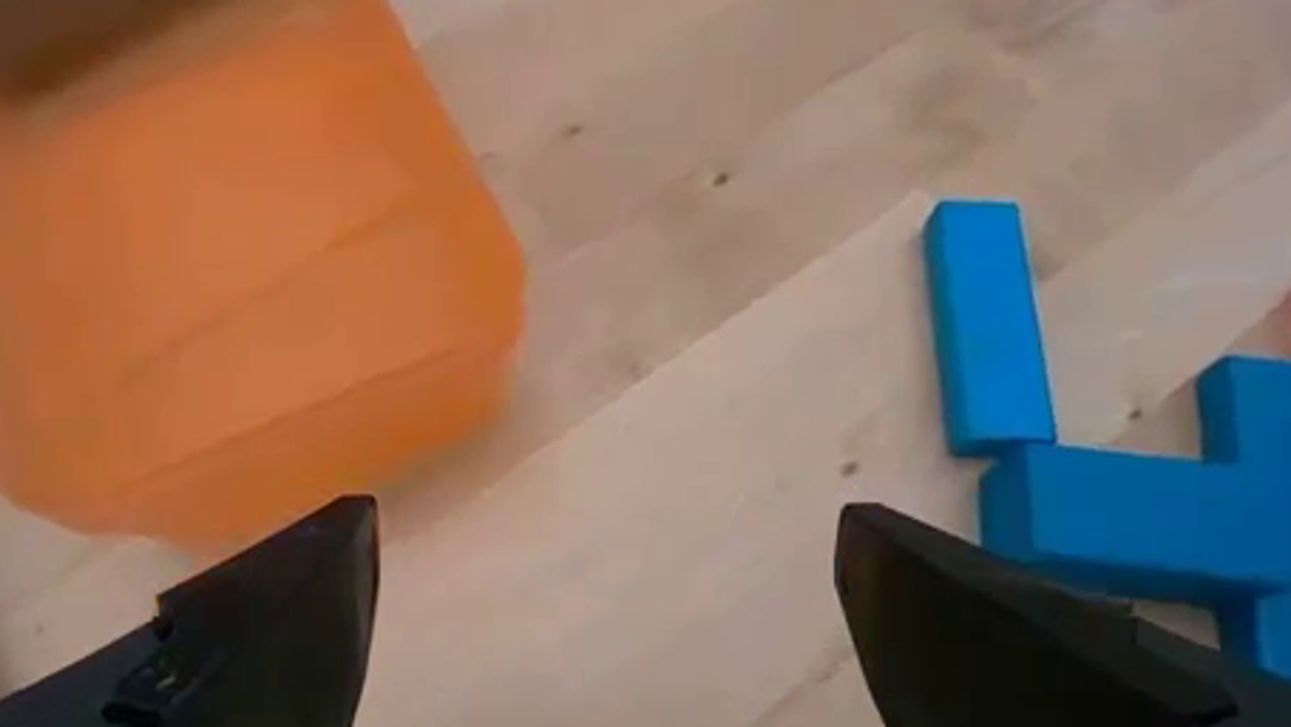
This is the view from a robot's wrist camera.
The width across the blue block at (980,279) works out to 1 inch.
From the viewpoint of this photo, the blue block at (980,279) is 10 inches away.
